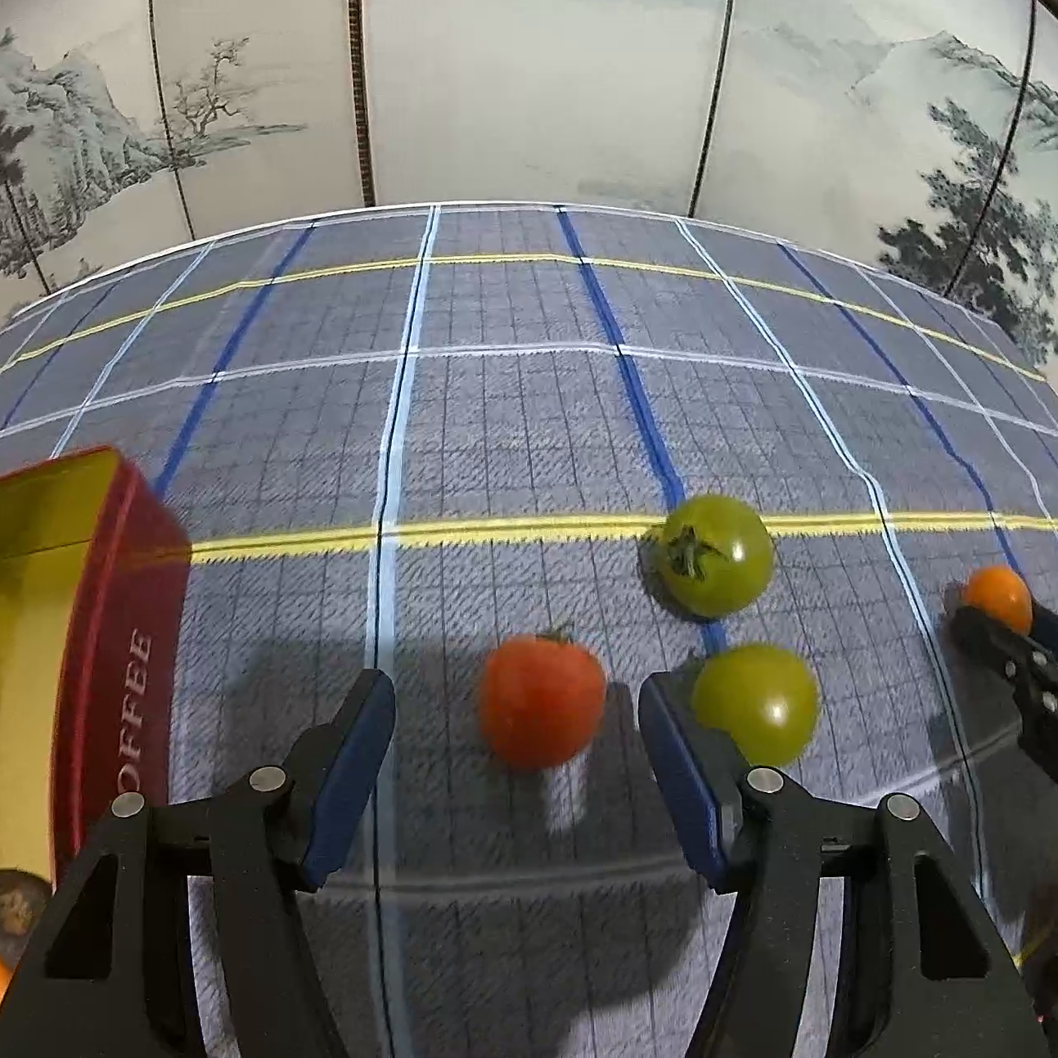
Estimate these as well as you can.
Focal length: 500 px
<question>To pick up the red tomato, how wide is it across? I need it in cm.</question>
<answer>3.1 cm</answer>
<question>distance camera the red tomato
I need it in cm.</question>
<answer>11.1 cm</answer>
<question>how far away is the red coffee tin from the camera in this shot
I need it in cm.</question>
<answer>10.6 cm</answer>
